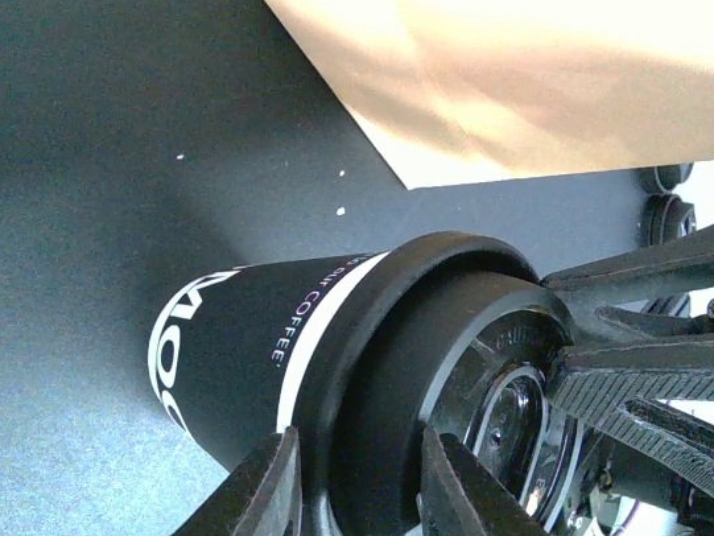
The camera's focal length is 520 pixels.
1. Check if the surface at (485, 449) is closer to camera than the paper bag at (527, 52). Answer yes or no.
yes
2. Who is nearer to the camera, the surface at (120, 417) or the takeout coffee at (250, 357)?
the takeout coffee at (250, 357)
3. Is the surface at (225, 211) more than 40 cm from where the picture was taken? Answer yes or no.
no
